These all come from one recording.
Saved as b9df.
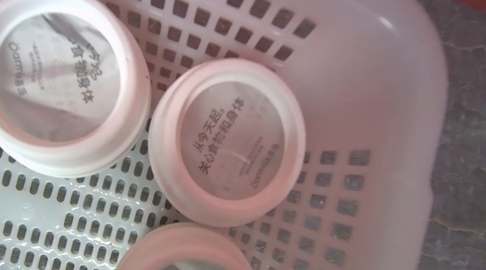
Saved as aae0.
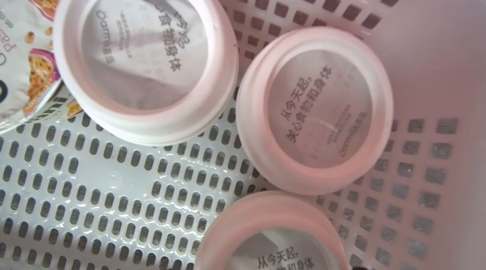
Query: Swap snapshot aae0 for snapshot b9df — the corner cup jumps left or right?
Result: left
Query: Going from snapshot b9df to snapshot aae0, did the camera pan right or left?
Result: left
